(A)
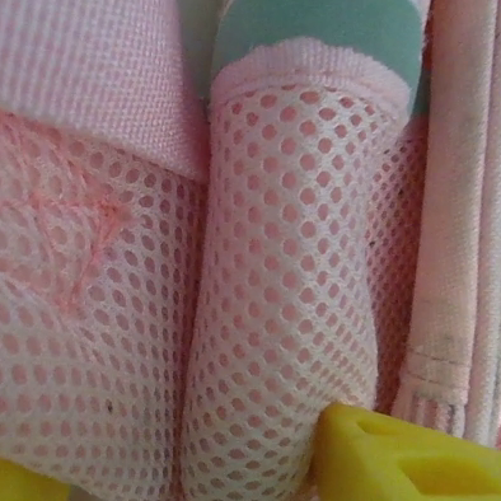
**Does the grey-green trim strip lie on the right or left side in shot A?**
right

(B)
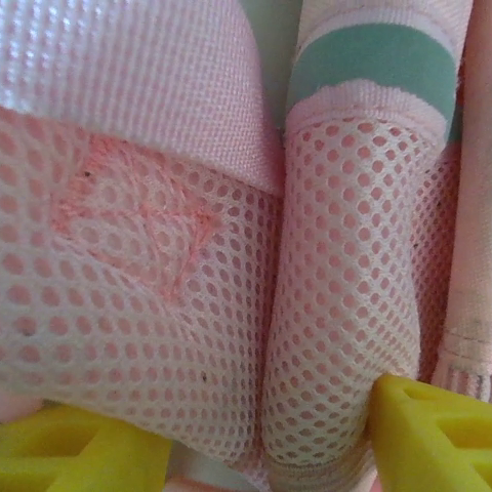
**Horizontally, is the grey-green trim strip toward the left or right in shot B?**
right

